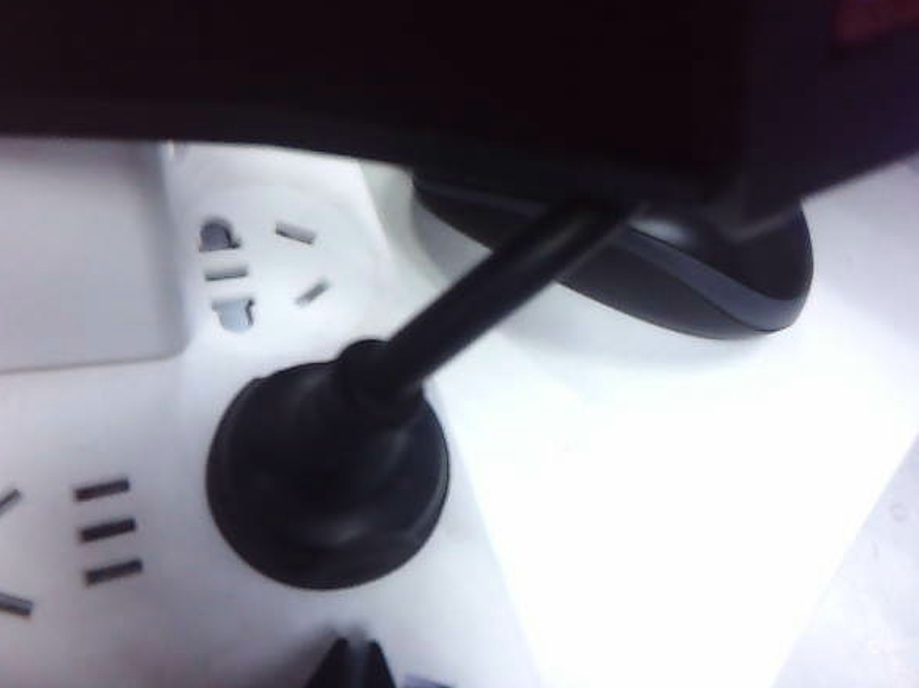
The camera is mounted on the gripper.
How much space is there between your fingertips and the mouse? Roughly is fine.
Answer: roughly 4in
